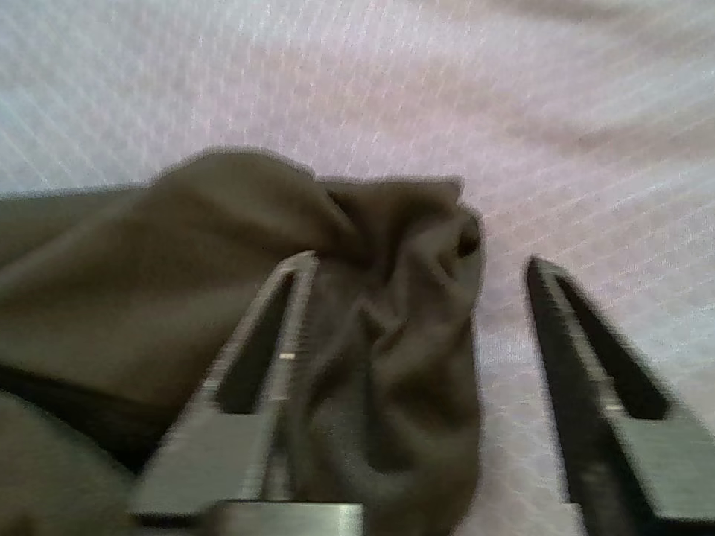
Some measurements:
The depth at the point at 188,242 is twelve centimetres.
Comparing the point at 515,271 and the point at 369,260, the more distant object is the point at 515,271.
The estimated depth of the point at 205,281 from the camera is twelve centimetres.
